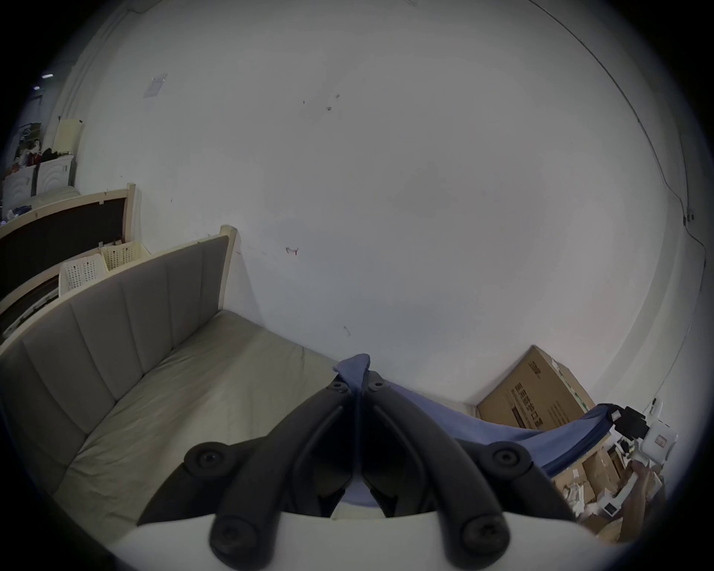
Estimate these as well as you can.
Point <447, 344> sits eight hundred fifty-seven millimetres from the camera.
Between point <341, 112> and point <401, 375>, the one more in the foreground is point <341, 112>.
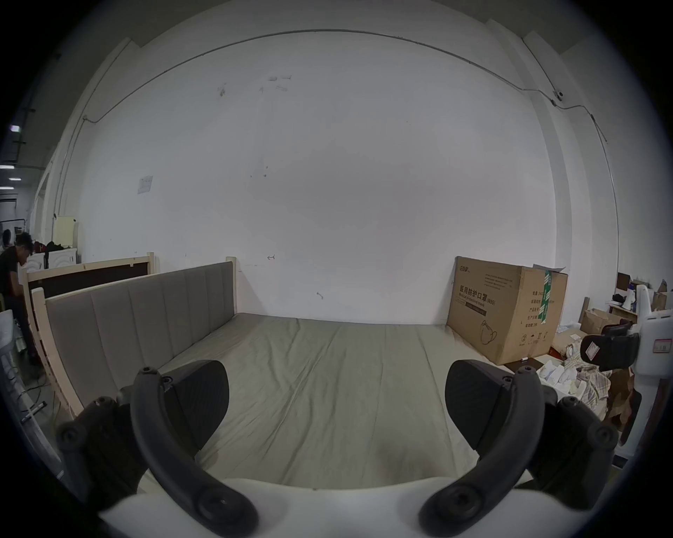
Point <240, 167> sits one thousand one hundred sixty-two millimetres from the camera.
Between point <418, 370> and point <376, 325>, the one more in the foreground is point <418, 370>.
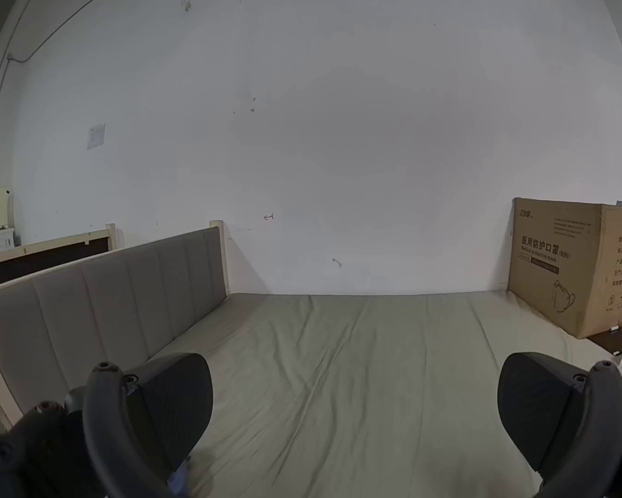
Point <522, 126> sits nine hundred fifty-two millimetres from the camera.
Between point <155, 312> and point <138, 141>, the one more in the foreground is point <155, 312>.
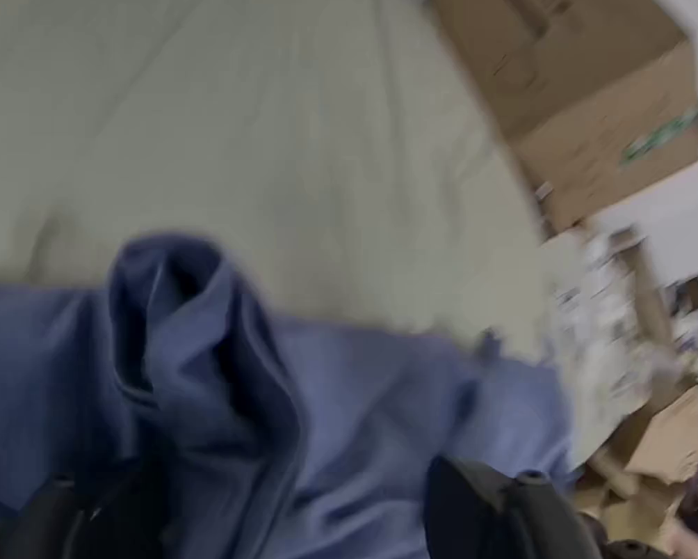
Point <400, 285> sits two hundred sixty-eight millimetres from the camera.
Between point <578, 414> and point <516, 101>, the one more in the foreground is point <578, 414>.
